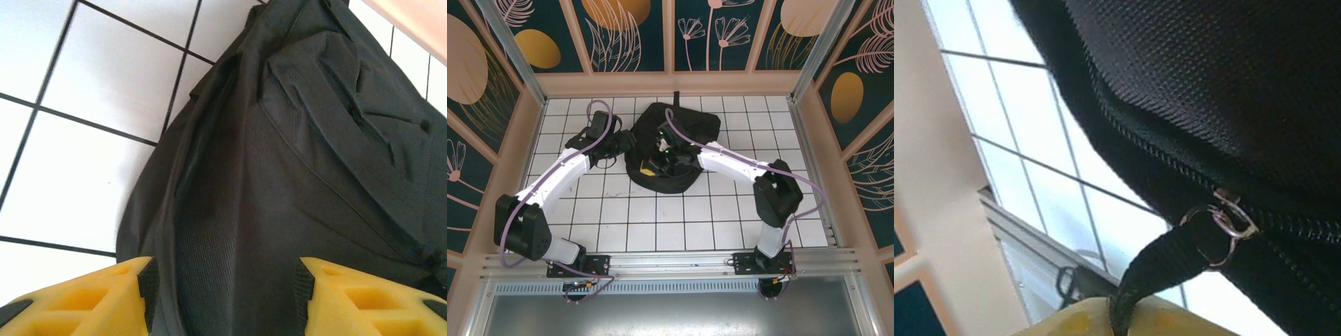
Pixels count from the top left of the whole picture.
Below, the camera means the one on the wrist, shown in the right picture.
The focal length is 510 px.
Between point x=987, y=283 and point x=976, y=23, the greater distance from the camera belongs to point x=987, y=283.
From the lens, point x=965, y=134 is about 615 millimetres away.
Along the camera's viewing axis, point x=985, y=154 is 567 millimetres out.
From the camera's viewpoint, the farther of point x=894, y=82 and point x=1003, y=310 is point x=1003, y=310.
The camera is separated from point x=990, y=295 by 715 millimetres.
